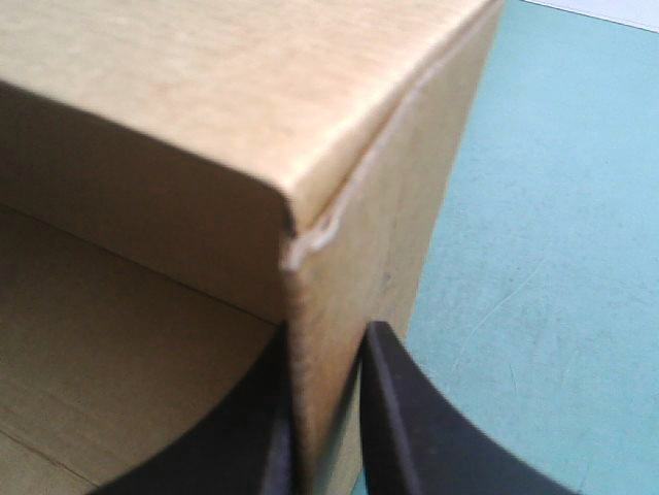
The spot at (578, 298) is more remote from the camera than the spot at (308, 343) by 8.3 in.
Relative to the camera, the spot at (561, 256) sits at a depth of 11.8 in.
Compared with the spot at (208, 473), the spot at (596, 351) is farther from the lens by 7.9 in.
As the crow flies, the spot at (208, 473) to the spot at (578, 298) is 10.5 in.
